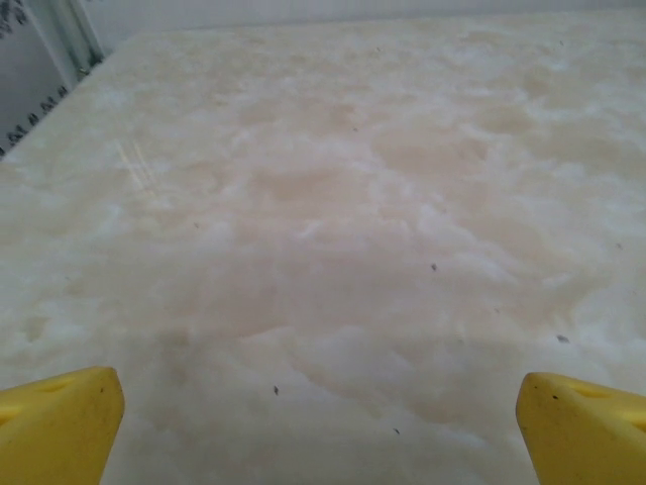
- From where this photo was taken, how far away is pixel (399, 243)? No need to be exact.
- 20 cm
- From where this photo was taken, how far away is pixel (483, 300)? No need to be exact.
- 17 cm
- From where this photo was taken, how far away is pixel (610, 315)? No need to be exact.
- 16 cm
